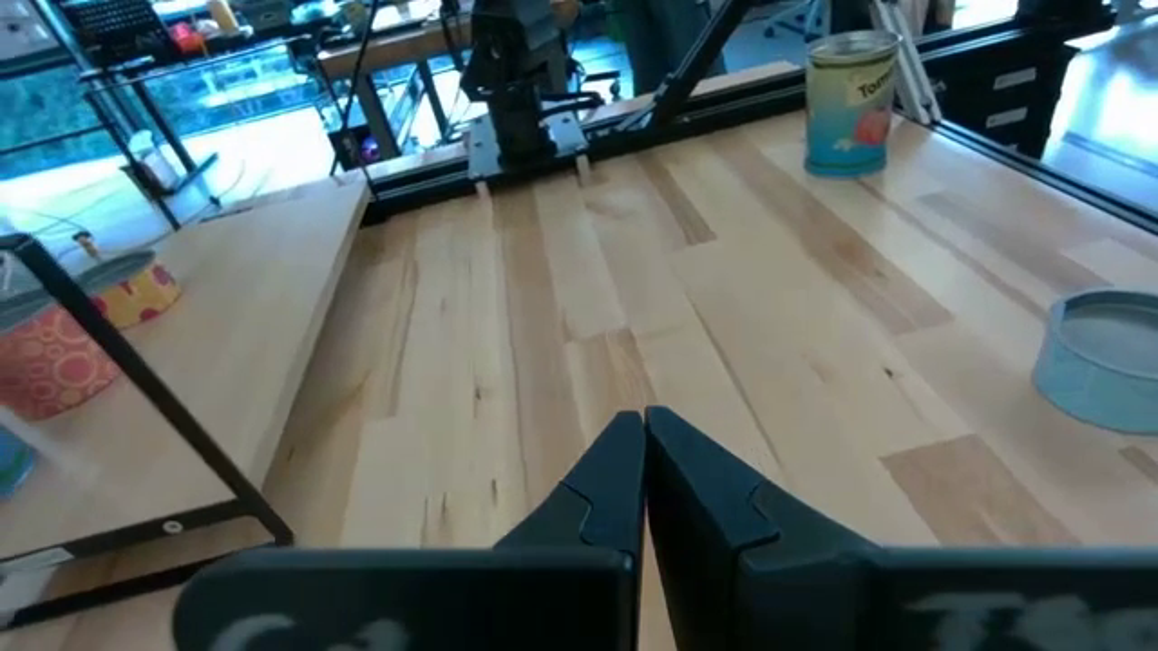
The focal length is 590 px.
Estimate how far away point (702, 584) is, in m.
0.070
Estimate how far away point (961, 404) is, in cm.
28.8
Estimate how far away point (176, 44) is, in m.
3.198
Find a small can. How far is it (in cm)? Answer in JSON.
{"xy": [854, 55], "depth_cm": 43.3}
